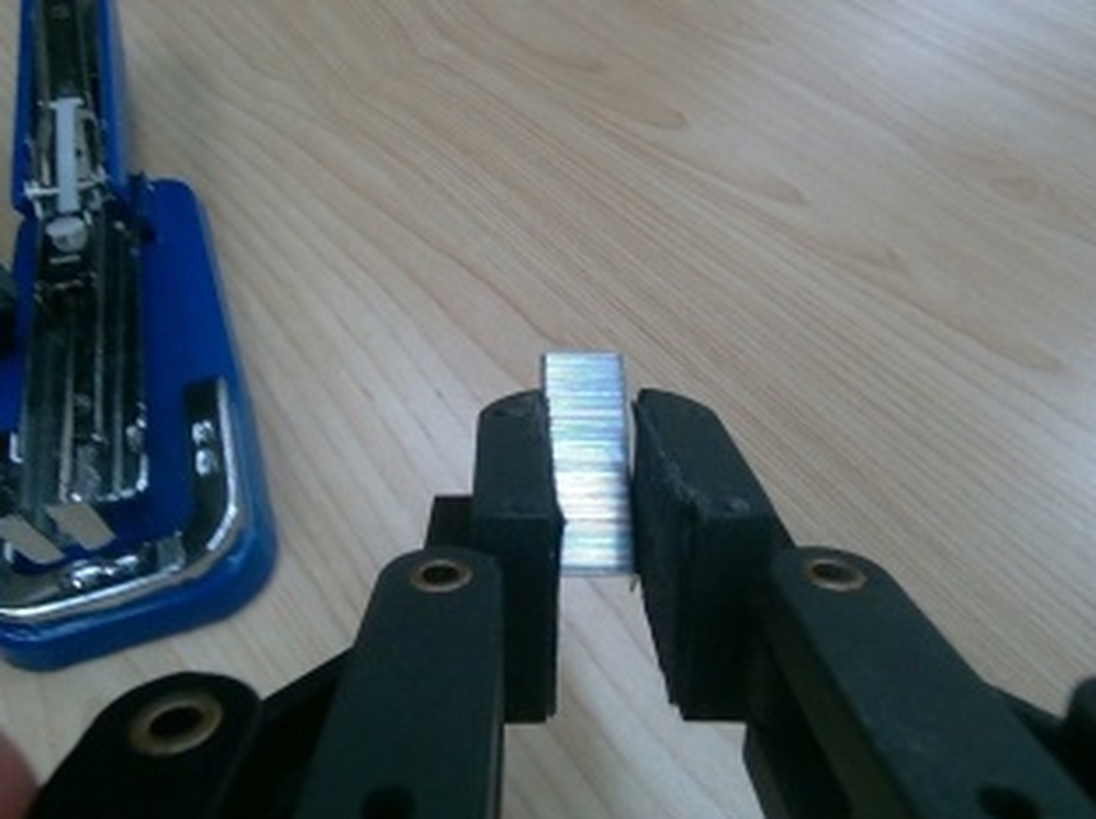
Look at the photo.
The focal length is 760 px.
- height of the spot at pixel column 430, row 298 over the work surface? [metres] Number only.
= 0.000
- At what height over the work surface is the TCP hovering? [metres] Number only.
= 0.053
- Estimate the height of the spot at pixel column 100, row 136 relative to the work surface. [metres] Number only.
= 0.032
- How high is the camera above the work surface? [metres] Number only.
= 0.150
